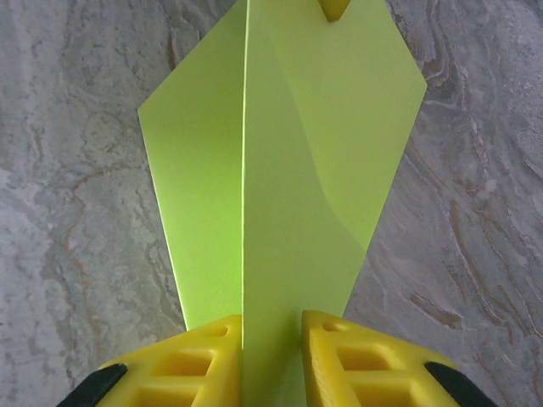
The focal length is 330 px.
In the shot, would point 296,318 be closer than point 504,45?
Yes

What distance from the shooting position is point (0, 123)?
0.10 meters

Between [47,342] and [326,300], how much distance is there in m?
0.08

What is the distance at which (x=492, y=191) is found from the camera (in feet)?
0.51

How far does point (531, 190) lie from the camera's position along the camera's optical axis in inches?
6.44

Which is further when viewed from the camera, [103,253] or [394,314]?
[394,314]

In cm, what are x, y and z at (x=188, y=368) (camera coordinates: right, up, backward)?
(-1.9, -3.7, -7.3)

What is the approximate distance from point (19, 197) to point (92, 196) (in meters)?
0.02

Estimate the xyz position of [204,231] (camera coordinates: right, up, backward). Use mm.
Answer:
(-22, -9, -108)

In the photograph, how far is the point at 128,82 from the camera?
0.376 feet

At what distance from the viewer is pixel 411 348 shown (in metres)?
0.07

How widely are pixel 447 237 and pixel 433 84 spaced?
0.08 meters

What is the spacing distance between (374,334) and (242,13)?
133mm

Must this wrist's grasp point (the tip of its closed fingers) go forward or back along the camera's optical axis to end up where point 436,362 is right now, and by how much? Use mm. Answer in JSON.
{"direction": "back", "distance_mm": 29}

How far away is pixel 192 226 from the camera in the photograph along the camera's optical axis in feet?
0.35

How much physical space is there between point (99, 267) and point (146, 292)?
0.049 ft

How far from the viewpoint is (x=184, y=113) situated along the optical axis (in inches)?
4.69

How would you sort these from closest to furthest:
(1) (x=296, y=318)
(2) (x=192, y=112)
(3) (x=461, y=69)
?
(1) (x=296, y=318), (2) (x=192, y=112), (3) (x=461, y=69)

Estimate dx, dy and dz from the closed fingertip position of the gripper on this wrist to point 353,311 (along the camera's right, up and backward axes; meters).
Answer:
(0.027, -0.002, -0.021)

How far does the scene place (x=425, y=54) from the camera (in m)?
0.17

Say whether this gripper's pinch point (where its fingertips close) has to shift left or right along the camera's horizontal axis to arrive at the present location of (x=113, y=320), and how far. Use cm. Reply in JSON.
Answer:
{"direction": "left", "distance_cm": 4.5}

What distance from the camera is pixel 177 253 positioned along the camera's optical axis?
103 millimetres

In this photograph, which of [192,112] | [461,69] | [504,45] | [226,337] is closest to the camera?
[226,337]

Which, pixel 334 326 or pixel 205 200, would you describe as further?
pixel 205 200

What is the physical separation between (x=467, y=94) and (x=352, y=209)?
0.346 feet

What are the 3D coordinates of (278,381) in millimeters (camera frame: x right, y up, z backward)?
(2, -51, -94)

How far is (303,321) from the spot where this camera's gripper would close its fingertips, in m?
0.01
